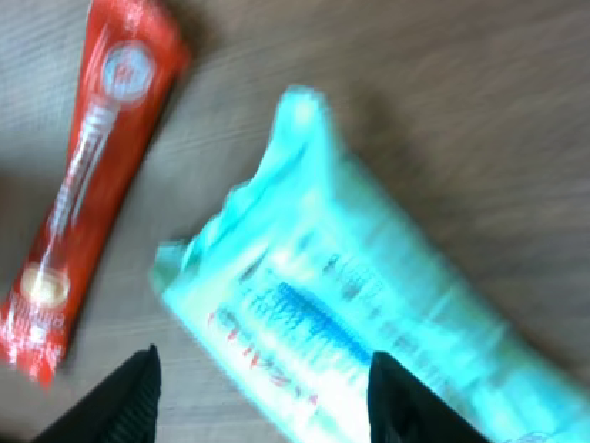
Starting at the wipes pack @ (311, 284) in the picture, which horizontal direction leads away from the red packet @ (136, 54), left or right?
Right.
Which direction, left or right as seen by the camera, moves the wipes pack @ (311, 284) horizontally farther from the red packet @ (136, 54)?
Right.
